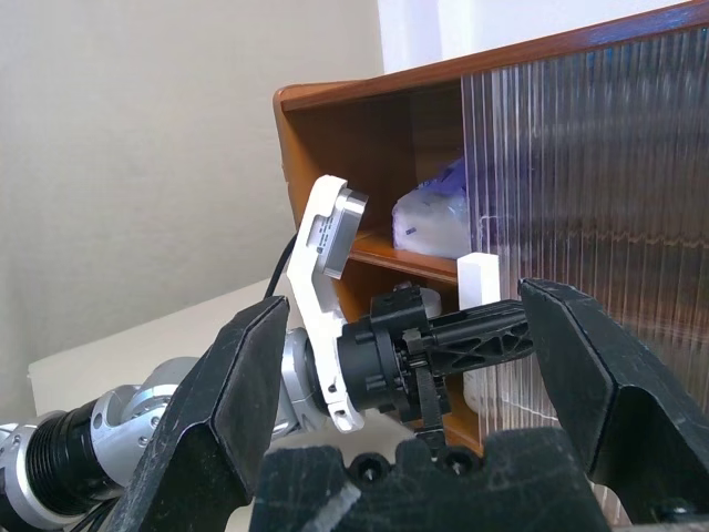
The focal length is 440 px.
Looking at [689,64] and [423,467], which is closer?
[423,467]

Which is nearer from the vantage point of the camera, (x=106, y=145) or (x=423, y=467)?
(x=423, y=467)

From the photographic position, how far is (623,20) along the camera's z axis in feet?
0.562

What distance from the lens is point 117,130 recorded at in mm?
685

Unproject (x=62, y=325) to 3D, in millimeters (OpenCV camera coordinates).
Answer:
(-458, 93, 689)

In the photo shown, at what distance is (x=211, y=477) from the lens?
69 mm

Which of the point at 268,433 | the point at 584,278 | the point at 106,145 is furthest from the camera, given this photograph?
the point at 106,145

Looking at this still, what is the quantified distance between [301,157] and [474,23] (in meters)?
0.555

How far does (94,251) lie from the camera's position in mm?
697

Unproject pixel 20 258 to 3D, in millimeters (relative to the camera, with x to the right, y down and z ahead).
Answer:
(-492, -13, 643)

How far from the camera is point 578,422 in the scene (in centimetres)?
7.7

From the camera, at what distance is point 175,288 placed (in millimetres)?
772

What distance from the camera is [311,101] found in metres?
0.368

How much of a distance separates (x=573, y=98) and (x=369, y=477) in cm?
21.1

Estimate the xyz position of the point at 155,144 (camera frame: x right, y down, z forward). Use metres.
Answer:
(-0.322, -0.204, 0.719)

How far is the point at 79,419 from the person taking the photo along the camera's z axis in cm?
23.5

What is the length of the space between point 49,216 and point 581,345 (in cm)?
76.8

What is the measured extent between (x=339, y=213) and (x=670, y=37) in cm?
15.3

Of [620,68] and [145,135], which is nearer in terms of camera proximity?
[620,68]

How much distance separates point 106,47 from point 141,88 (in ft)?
0.231

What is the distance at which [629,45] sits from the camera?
0.595 feet

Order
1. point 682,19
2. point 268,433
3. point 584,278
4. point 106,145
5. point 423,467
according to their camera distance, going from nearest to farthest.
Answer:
point 423,467
point 268,433
point 682,19
point 584,278
point 106,145

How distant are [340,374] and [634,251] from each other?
0.496 ft
